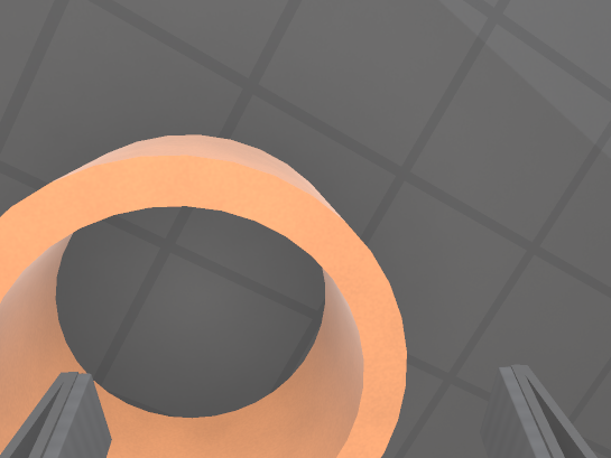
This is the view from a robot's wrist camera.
Relative to the camera, is pixel (553, 360) nearer than pixel (371, 147)?
A. No
B. Yes
Answer: A.
For this image, determine the depth of pixel (322, 27).
A. 0.099 meters
B. 0.301 meters
C. 0.208 meters
D. 0.144 meters
Answer: D.
Tell me the distance from the viewpoint to pixel (256, 278).
A. 0.062 meters
B. 0.099 meters
C. 0.252 meters
D. 0.158 meters
Answer: D.
In terms of distance to the camera, which is greater: pixel (170, 15) or pixel (161, 347)?
A. pixel (161, 347)
B. pixel (170, 15)
Answer: A.
What distance is pixel (210, 93) from the camera at?
A. 0.255 meters
B. 0.144 meters
C. 0.081 meters
D. 0.451 meters
Answer: B.
What distance is there between pixel (371, 147) and pixel (553, 360)?
A. 0.095 meters
B. 0.209 meters
Answer: A.
In three-dimensional space, how far apart are pixel (322, 27) and pixel (256, 278)?
A. 0.071 meters
B. 0.048 meters
Answer: A.
how far between pixel (210, 93) and pixel (170, 15)
A. 0.037 meters
B. 0.021 meters
Answer: B.
